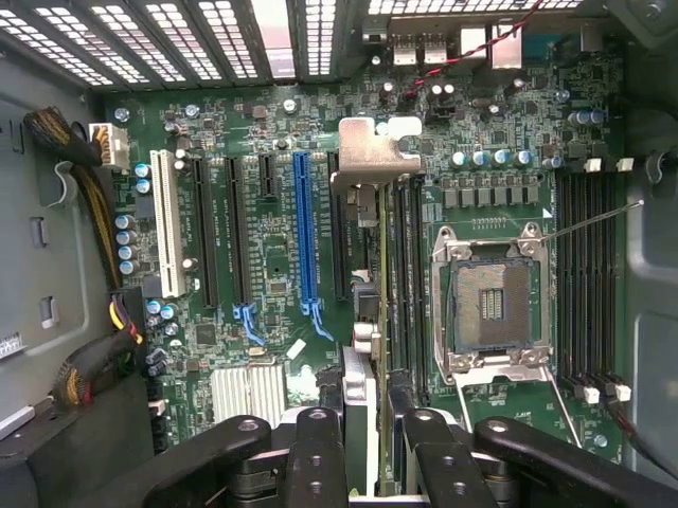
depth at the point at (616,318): 27 centimeters
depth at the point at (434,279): 26 centimeters
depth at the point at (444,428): 10 centimeters
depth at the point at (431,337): 27 centimeters
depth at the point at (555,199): 26 centimeters
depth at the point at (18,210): 18 centimeters
